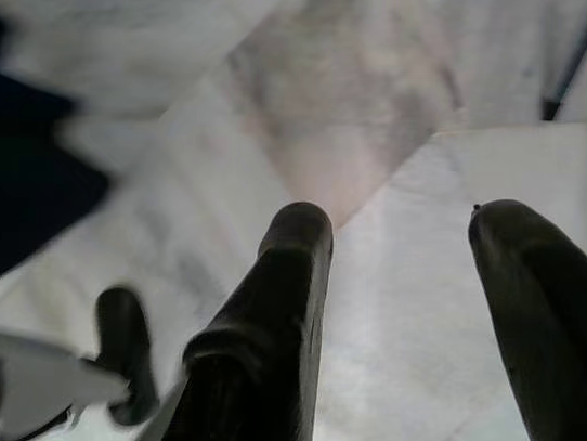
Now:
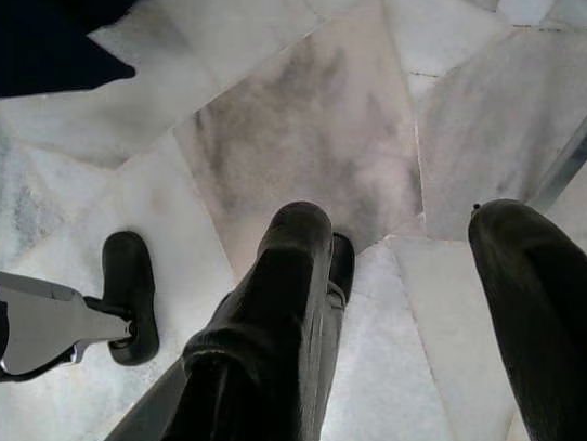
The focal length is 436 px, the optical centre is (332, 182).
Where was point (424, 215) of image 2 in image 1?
[464, 109]
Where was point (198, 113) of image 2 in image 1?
[231, 53]
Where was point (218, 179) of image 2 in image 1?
[262, 111]
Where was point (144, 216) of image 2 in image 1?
[193, 160]
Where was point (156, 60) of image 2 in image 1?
[181, 11]
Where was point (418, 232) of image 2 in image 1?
[463, 125]
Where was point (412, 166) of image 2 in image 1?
[444, 67]
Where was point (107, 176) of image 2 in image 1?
[149, 128]
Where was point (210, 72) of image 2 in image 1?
[237, 13]
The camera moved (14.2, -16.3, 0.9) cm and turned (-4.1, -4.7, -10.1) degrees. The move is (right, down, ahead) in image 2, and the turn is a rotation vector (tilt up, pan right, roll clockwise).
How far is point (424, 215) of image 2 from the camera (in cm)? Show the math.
Same point in image 1: (464, 109)
Lens distortion: small
Without the rotation = (464, 109) rotated by (4.1, 4.7, 10.1) degrees = (520, 103)
Shift in y = 103 - 215 = -112 px
Pixels from centre = 103 - 182 = -79 px
Depth = (focal length * move down - pixels from centre * move ahead) / shift = (436 * (-16.3) - (-79) * 0.9) / (-112) = (-7106.8 - (-71.1)) / (-112) = -7035.7 / (-112) = 62.8 cm
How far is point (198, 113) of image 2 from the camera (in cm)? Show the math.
Same point in image 1: (231, 53)
Lens distortion: small
Without the rotation = (231, 53) rotated by (4.1, 4.7, 10.1) degrees = (293, 7)
Shift in y = 7 - 113 = -106 px
Pixels from centre = 7 - 182 = -175 px
Depth = (focal length * move down - pixels from centre * move ahead) / shift = (436 * (-16.3) - (-175) * 0.9) / (-106) = (-7106.8 - (-157.5)) / (-106) = -6949.3 / (-106) = 65.6 cm
